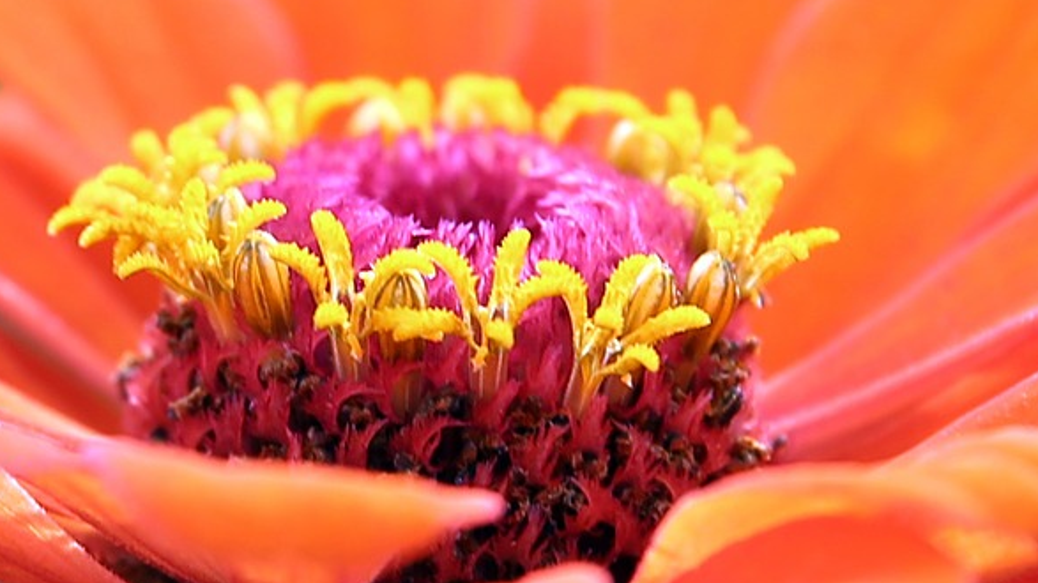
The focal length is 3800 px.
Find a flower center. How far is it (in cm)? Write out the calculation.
Location: (453, 302)
Endpoints: (52, 228), (752, 343)
Apparent size = sqrt((752 - 52)**2 + (343 - 228)**2) = 709 px
Real size ~ 2.3 cm
Depth = focal length * real size / apparent size = 3800 * 2.3 / 709 = 12.3 cm
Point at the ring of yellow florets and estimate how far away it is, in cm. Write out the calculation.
Location: (396, 294)
Endpoints: (62, 212), (830, 239)
Apparent size = sqrt((830 - 62)**2 + (239 - 212)**2) = 768 px
Real size ~ 2.5 cm
Depth = focal length * real size / apparent size = 3800 * 2.5 / 768 = 12.4 cm
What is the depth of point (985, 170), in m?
0.135
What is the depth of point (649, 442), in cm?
12.0
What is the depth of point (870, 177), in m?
0.138
